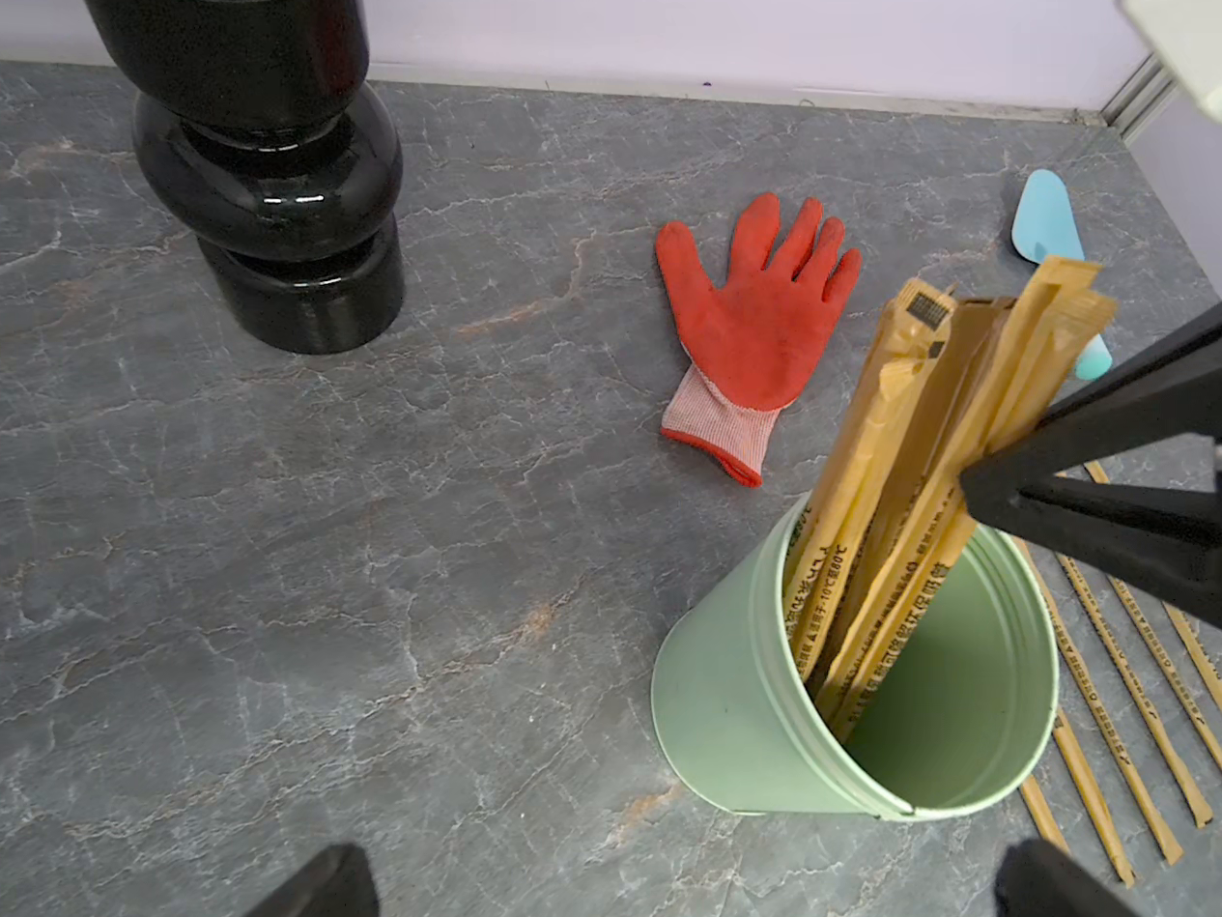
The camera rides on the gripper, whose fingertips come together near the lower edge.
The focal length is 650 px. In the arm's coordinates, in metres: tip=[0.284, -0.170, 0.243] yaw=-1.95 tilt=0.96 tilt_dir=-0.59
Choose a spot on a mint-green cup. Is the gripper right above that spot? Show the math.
Mint-green cup: at (741, 704)
Spot straight below the gripper: (530, 863)
Offset right in the picture: about 0.055 m
Offset up in the picture: about 0.046 m
Picture right, in the arm's axes = (cos(yaw), sin(yaw)) = (cos(-1.95), sin(-1.95)) = (-0.370, -0.929)
Picture up, in the arm's axes = (-sin(yaw), cos(yaw)) = (0.929, -0.370)
Move = offset right * picture right + offset up * picture up = 0.055 * (-0.370, -0.929) + 0.046 * (0.929, -0.370) = (0.022, -0.068) m
Goal = tip + move = (0.284, -0.170) + (0.022, -0.068) = (0.306, -0.238) m
Length of the move = sqrt(0.022^2 + (-0.068)^2) = 0.071 m
Lined up (within 0.02 m)? 0.071 >= 0.02, so no
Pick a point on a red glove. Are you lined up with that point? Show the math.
Red glove: at (750, 321)
Spot straight below the gripper: (530, 863)
Offset right in the picture: about 0.114 m
Offset up in the picture: about 0.300 m
Picture right, in the arm's axes = (cos(yaw), sin(yaw)) = (cos(-1.95), sin(-1.95)) = (-0.370, -0.929)
Picture up, in the arm's axes = (-sin(yaw), cos(yaw)) = (0.929, -0.370)
Move = offset right * picture right + offset up * picture up = 0.114 * (-0.370, -0.929) + 0.300 * (0.929, -0.370) = (0.237, -0.217) m
Goal = tip + move = (0.284, -0.170) + (0.237, -0.217) = (0.521, -0.387) m
Length of the move = sqrt(0.237^2 + (-0.217)^2) = 0.321 m
Lined up (within 0.02 m)? 0.321 >= 0.02, so no
